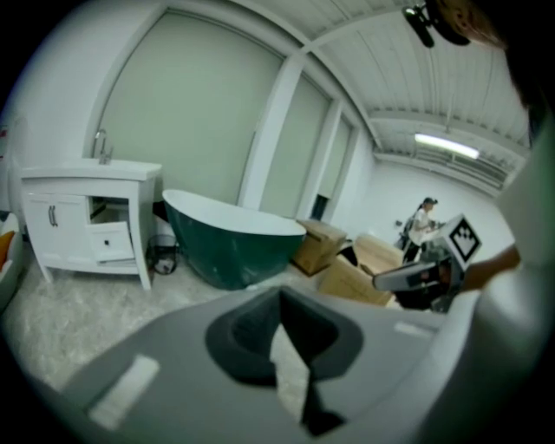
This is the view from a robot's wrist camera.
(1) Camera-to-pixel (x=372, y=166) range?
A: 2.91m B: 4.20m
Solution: A
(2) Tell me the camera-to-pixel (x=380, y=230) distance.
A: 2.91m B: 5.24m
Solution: A
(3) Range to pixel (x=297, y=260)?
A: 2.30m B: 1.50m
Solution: B
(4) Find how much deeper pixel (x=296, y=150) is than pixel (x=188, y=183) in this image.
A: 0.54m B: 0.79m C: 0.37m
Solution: A
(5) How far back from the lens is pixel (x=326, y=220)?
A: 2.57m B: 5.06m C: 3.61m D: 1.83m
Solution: A
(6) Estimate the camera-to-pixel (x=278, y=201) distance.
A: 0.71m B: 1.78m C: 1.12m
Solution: B
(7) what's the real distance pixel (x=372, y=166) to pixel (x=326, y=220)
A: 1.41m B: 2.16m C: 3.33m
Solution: B
